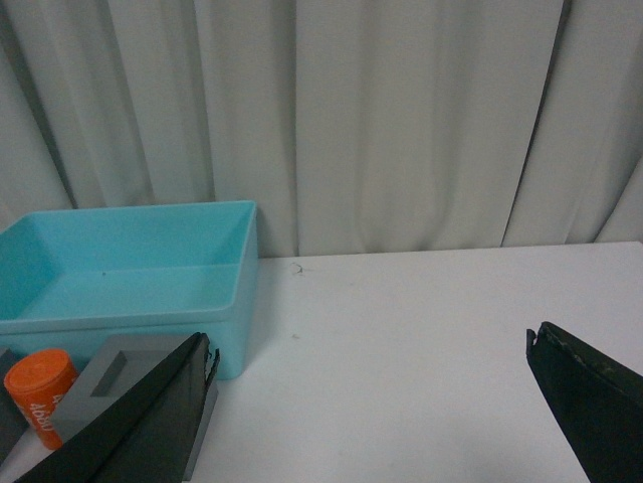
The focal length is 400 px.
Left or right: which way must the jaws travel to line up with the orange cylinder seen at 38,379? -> Left.
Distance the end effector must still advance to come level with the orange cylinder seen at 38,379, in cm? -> 14.8 cm.
